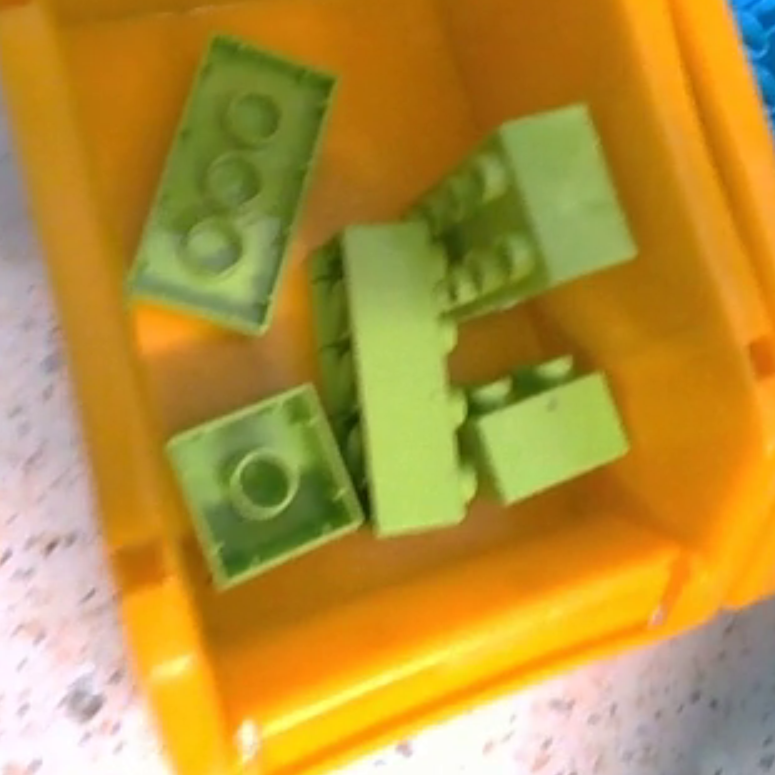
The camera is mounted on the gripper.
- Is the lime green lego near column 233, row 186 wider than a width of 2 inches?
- no
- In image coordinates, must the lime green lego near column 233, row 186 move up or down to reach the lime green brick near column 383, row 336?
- down
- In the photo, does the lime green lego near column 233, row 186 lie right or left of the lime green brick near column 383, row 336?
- left
